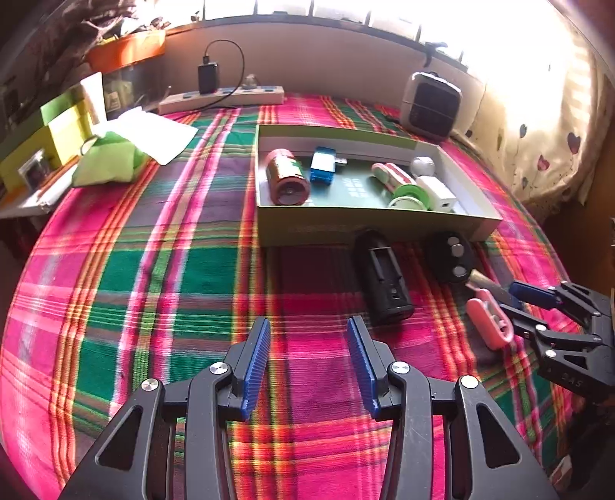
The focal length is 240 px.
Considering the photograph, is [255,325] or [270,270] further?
[270,270]

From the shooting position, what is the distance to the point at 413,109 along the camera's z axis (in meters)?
0.350

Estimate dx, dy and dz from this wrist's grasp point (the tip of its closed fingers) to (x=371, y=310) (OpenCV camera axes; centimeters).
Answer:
(4.0, -0.4, 1.1)

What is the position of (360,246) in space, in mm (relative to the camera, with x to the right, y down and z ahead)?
(37, -11, 163)

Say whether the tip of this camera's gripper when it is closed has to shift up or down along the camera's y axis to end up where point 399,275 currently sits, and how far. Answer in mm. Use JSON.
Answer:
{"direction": "up", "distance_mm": 26}

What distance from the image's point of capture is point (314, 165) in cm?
21.1

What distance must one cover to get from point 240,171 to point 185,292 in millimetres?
140

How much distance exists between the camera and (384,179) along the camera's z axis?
8.99 inches

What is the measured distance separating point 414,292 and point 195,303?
0.489 ft

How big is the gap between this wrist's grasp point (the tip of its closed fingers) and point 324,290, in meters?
0.029

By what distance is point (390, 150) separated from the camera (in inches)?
10.42

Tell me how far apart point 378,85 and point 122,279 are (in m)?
0.664

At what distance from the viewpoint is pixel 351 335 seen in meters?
0.107

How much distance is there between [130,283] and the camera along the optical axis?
13.3 centimetres

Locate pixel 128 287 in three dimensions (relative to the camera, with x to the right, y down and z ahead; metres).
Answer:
(-0.124, 0.018, 0.131)

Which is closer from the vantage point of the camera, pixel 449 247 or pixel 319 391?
pixel 319 391

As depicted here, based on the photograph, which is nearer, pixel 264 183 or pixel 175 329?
pixel 175 329

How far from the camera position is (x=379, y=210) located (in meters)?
0.150

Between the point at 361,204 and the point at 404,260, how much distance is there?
2.57 inches

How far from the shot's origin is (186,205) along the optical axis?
0.184 m

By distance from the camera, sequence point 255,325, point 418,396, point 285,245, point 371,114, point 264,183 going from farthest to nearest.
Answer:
point 371,114
point 264,183
point 285,245
point 255,325
point 418,396

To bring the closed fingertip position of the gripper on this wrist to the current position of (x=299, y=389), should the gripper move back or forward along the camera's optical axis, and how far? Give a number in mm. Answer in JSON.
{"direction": "back", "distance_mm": 19}

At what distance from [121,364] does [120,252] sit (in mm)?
91

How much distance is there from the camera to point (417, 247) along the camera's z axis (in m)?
0.186

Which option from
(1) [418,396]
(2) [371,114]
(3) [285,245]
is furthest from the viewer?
(2) [371,114]

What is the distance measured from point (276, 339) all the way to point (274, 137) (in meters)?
0.211

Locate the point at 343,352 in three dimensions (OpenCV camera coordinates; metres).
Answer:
(0.021, 0.052, 0.127)
